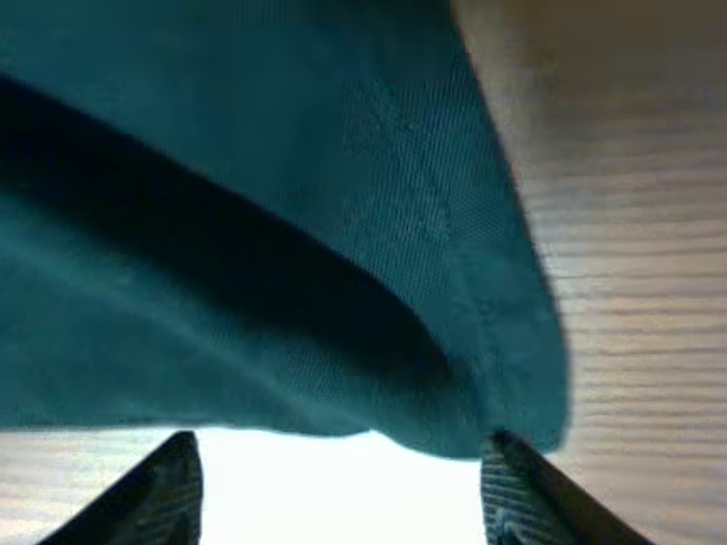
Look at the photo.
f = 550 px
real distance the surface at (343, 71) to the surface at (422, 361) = 7.1 centimetres
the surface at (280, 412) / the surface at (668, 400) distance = 10.0 centimetres
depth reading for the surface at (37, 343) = 14.1 centimetres
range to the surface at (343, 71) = 10.1 centimetres
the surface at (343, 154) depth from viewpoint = 11.0 centimetres
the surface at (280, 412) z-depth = 14.9 centimetres
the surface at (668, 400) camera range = 14.2 centimetres
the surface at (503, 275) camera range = 12.2 centimetres
